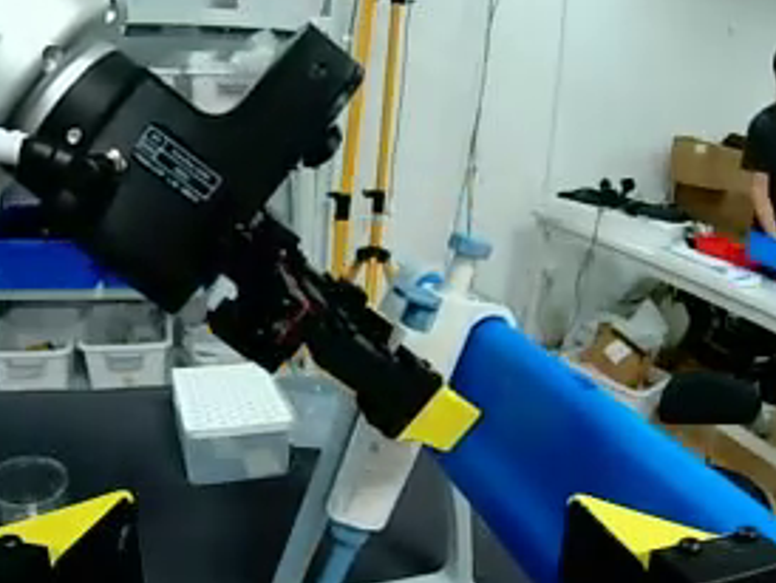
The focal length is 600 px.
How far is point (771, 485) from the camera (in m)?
1.78
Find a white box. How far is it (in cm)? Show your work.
Position in the image: (233, 411)
Edges: (180, 428), (292, 415)
Span in pixels = sqrt((292 - 180)^2 + (428 - 415)^2) = 113 px
Physical span: about 10.7 cm
Distance = focal length * physical span / span in pixels = 600 * 10.7 / 113 = 56.8 cm
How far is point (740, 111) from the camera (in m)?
3.10
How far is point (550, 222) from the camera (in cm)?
235.7
